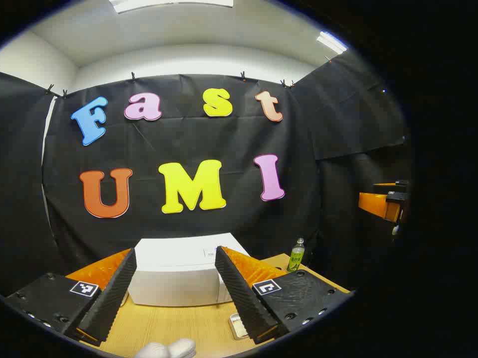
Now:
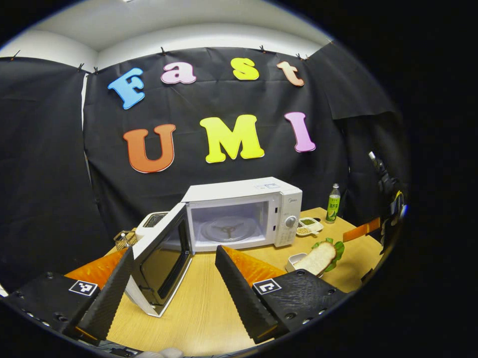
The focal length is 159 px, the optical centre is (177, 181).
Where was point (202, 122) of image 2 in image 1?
[160, 168]
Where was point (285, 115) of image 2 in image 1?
[255, 159]
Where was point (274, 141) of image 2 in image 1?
[239, 189]
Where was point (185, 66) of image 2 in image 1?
[152, 99]
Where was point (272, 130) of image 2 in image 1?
[237, 177]
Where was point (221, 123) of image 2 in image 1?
[181, 170]
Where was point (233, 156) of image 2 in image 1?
[191, 207]
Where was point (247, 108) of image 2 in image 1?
[213, 151]
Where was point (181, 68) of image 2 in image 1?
[147, 100]
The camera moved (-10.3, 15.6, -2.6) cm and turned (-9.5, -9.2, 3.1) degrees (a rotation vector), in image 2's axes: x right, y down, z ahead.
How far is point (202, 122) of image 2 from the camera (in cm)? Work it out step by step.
Match in image 1: (160, 168)
Lens distortion: too large to triangulate
Depth by eye ≈ 82.0 cm
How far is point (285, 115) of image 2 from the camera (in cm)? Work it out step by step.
Match in image 1: (255, 159)
Lens distortion: too large to triangulate
Depth by eye ≈ 72.4 cm
